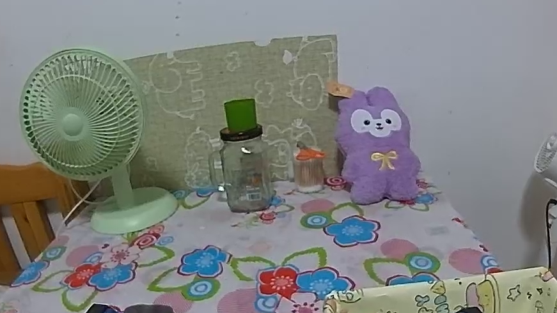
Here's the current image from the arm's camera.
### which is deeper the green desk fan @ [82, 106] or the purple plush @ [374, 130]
the purple plush

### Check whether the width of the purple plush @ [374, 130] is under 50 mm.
no

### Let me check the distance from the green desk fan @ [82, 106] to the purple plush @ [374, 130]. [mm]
approximately 472 mm

